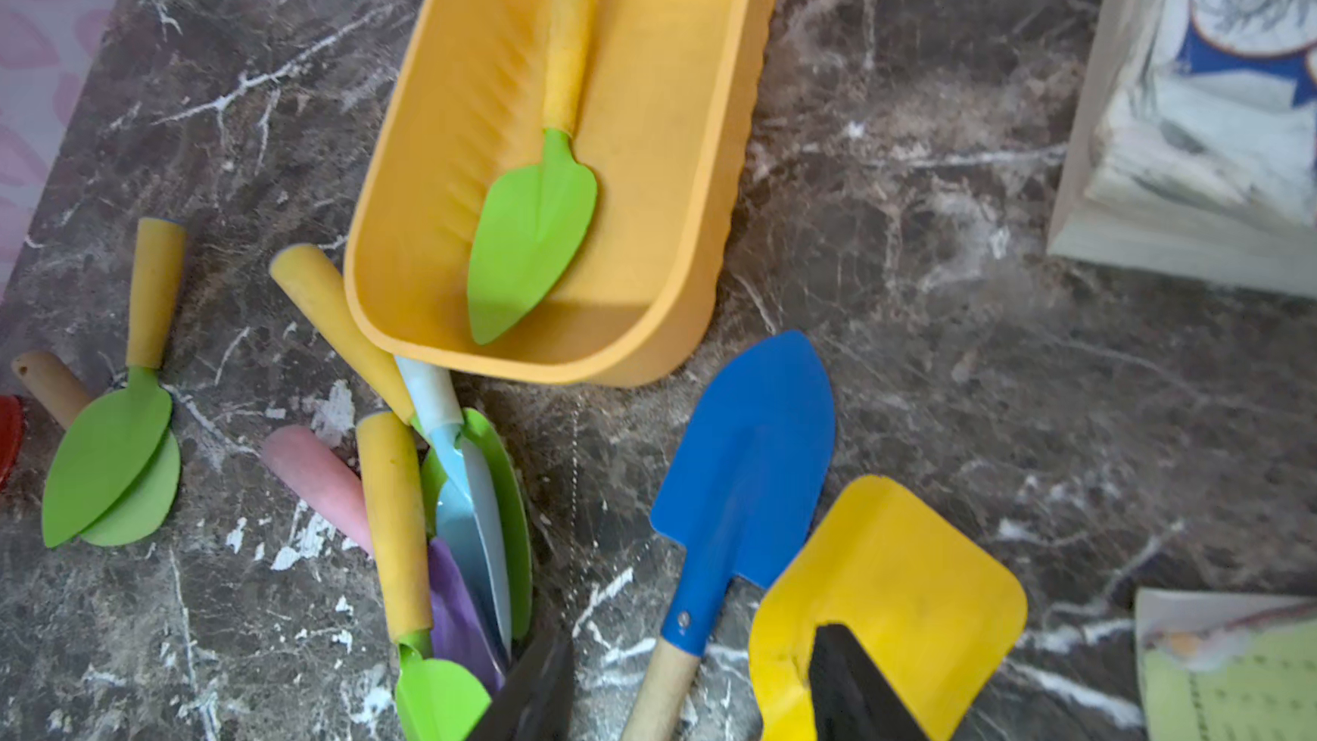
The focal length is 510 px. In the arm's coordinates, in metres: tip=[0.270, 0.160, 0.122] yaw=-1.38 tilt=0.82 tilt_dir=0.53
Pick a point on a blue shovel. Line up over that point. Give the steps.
Blue shovel: at (736, 500)
Going straight down, the gripper lands at: (774, 606)
Offset right in the image ≈ -0.016 m
Offset up in the image ≈ 0.035 m
Image right, in the arm's axes = (cos(yaw), sin(yaw)) = (cos(-1.38), sin(-1.38)) = (0.190, -0.982)
Image up, in the arm's axes = (-sin(yaw), cos(yaw)) = (0.982, 0.190)
Move = offset right * image right + offset up * image up = -0.016 * (0.190, -0.982) + 0.035 * (0.982, 0.190) = (0.031, 0.022) m
Target = tip + move = (0.270, 0.160) + (0.031, 0.022) = (0.301, 0.182) m
Length of the move = sqrt(0.031^2 + 0.022^2) = 0.038 m
Lined up before the move (within 0.02 m)? 0.038 >= 0.02, so no
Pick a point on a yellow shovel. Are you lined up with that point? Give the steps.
Yellow shovel: at (887, 573)
Going straight down, the gripper lands at: (774, 606)
Offset right in the image ≈ 0.038 m
Offset up in the image ≈ 0.011 m
Image right, in the arm's axes = (cos(yaw), sin(yaw)) = (cos(-1.38), sin(-1.38)) = (0.190, -0.982)
Image up, in the arm's axes = (-sin(yaw), cos(yaw)) = (0.982, 0.190)
Move = offset right * image right + offset up * image up = 0.038 * (0.190, -0.982) + 0.011 * (0.982, 0.190) = (0.018, -0.035) m
Target = tip + move = (0.270, 0.160) + (0.018, -0.035) = (0.288, 0.125) m
Length of the move = sqrt(0.018^2 + (-0.035)^2) = 0.039 m
Lined up (within 0.02 m)? 0.039 >= 0.02, so no
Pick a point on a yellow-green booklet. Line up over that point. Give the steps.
Yellow-green booklet: at (1275, 680)
Going straight down, the gripper lands at: (774, 606)
Offset right in the image ≈ 0.141 m
Offset up in the image ≈ -0.014 m
Image right, in the arm's axes = (cos(yaw), sin(yaw)) = (cos(-1.38), sin(-1.38)) = (0.190, -0.982)
Image up, in the arm's axes = (-sin(yaw), cos(yaw)) = (0.982, 0.190)
Move = offset right * image right + offset up * image up = 0.141 * (0.190, -0.982) + (-0.014) * (0.982, 0.190) = (0.013, -0.141) m
Target = tip + move = (0.270, 0.160) + (0.013, -0.141) = (0.283, 0.019) m
Length of the move = sqrt(0.013^2 + (-0.141)^2) = 0.142 m
Lined up before the move (within 0.02 m)? 0.142 >= 0.02, so no
